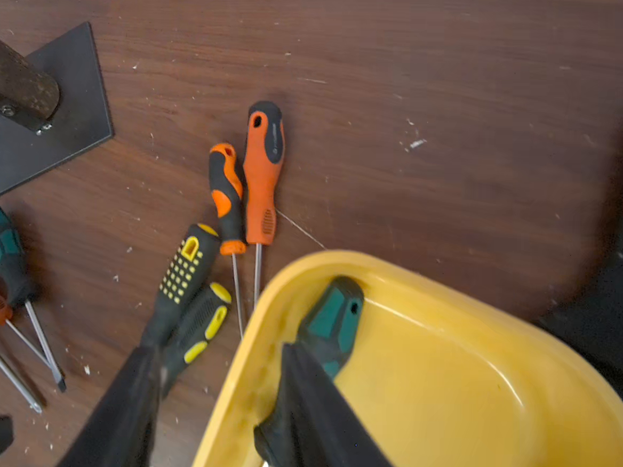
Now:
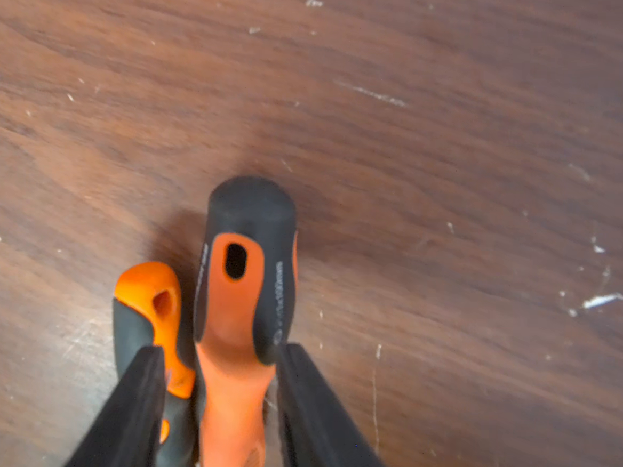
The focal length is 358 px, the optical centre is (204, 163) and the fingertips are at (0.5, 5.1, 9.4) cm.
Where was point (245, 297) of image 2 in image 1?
[261, 134]
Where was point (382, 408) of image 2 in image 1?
[331, 205]
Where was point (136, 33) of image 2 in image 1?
[220, 72]
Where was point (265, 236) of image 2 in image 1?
[268, 114]
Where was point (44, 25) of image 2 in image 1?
[184, 74]
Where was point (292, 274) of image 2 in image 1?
[277, 130]
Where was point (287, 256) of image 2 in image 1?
[277, 122]
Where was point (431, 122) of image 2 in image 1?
[337, 87]
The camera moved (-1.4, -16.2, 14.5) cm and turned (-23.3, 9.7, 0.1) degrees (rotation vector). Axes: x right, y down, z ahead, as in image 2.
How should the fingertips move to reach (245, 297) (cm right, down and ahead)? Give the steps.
Match in image 1: (261, 134)
Lens distortion: small
With the camera's turn undone = (261, 134) rotated by (23.3, -9.7, -0.1) degrees = (202, -26)
Shift in y = -26 − 297 = -323 px
Pixels from centre = -26 − 163 = -189 px
Depth = (focal length × move down − pixels from centre × move ahead) / shift = (358 × (-16.2) − (-189) × 14.5) / (-323) = (-5799.6 − (-2740.5)) / (-323) = -3059.1 / (-323) = 9.5 cm
Right of the camera ≈ 1.1 cm
Down from the camera ≈ 3.3 cm
Offset = (right, down, depth) − fingertips = (1.1, 3.3, 9.5) − (0.5, 5.1, 9.4) = (0.6, -1.8, 0.1) cm
If I closed now, would that point be between the fingertips? maybe
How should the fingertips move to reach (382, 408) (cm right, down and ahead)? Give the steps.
Match in image 1: (331, 205)
Lens distortion: small
With the camera's turn undone = (331, 205) rotated by (23.3, -9.7, -0.1) degrees = (269, 57)
Shift in y = 57 − 408 = -351 px
Pixels from centre = 57 − 163 = -106 px
Depth = (focal length × move down − pixels from centre × move ahead) / shift = (358 × (-16.2) − (-106) × 14.5) / (-351) = (-5799.6 − (-1537)) / (-351) = -4262.6 / (-351) = 12.1 cm
Right of the camera ≈ 6.0 cm
Down from the camera ≈ 7.7 cm
Offset = (right, down, depth) − fingertips = (6.0, 7.7, 12.1) − (0.5, 5.1, 9.4) = (5.5, 2.6, 2.7) cm
If I closed now, would that point be between the fingertips? no
